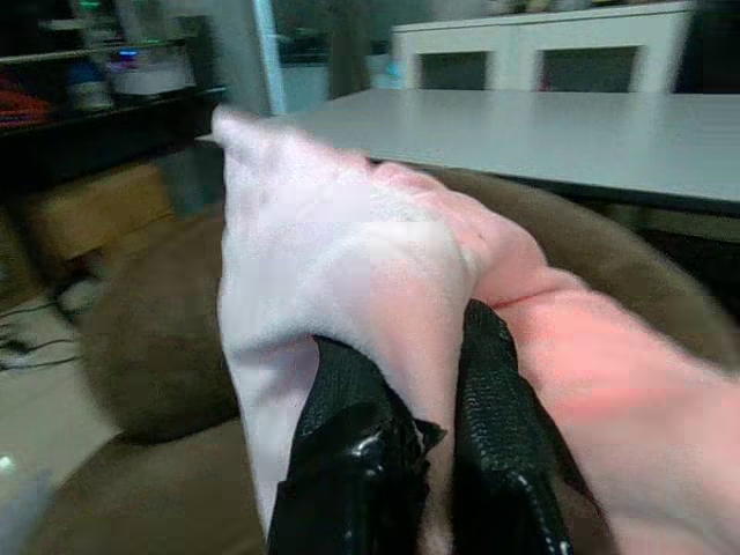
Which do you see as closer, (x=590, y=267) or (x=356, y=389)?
(x=356, y=389)

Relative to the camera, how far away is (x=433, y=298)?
0.07 metres

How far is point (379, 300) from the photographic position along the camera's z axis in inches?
2.58

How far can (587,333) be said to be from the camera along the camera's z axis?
0.11 metres

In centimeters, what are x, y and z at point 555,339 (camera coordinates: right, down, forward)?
(4.5, 1.6, 11.4)

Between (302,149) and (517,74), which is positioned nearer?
(302,149)

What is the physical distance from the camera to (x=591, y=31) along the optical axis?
1012 millimetres

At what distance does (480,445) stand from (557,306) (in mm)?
77

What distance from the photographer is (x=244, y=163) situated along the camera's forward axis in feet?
0.58

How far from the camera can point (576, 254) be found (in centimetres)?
48.1

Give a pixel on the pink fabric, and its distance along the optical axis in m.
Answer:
[346,267], 0.071 m

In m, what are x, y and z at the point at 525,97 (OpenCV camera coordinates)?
(0.350, -0.400, 1.065)

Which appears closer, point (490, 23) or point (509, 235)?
point (509, 235)

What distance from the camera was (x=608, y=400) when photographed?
0.09 meters

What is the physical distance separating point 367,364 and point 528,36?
4.013 feet

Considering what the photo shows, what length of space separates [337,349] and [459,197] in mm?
85

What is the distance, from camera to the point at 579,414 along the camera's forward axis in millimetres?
90

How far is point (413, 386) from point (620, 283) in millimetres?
444
